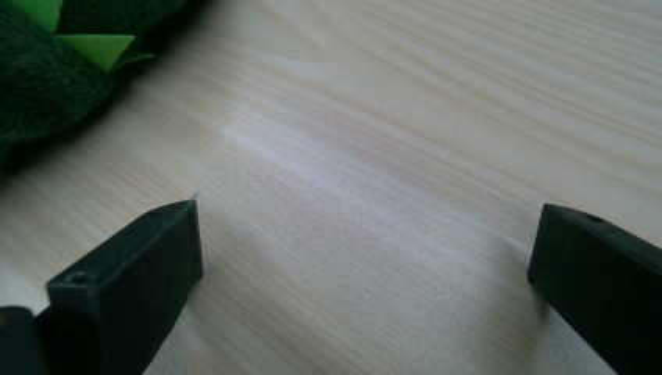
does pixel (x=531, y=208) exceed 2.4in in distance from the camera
Yes
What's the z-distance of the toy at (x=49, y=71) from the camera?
Roughly 4.0in
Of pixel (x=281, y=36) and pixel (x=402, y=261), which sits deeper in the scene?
Pixel (x=281, y=36)
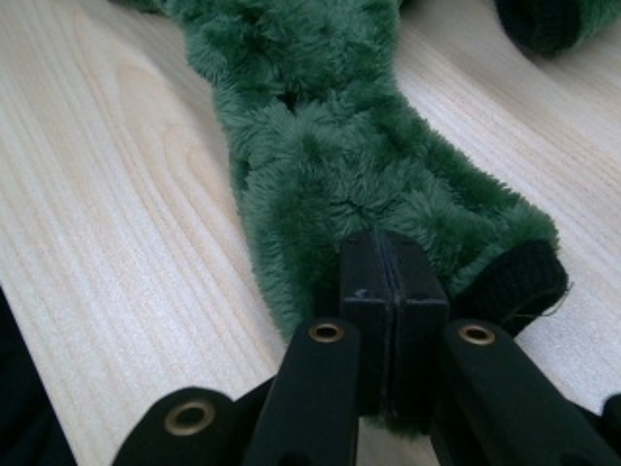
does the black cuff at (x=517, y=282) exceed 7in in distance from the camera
No
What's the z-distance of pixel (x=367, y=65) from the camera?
Roughly 4.4in
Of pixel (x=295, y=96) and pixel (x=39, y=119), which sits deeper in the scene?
Pixel (x=39, y=119)
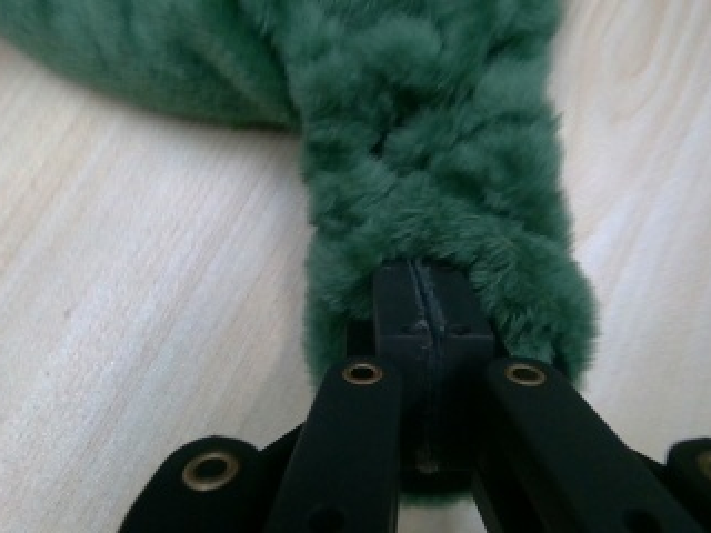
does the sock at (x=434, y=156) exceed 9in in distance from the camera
No
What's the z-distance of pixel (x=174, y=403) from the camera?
Roughly 4.3in
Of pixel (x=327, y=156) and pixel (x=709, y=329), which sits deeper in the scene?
Pixel (x=709, y=329)
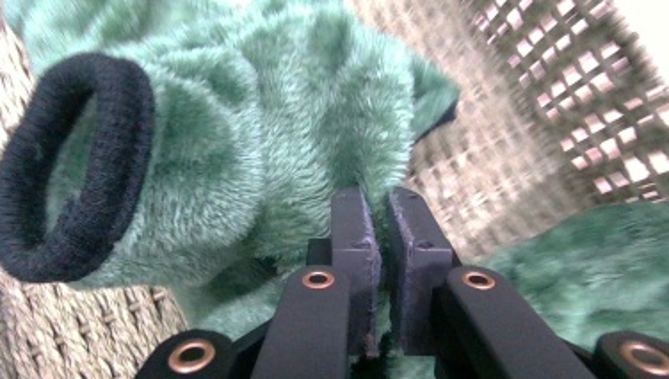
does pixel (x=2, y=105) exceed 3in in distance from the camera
Yes
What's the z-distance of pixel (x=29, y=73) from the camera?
Roughly 7.2in
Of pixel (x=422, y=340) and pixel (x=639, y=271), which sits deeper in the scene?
Pixel (x=639, y=271)
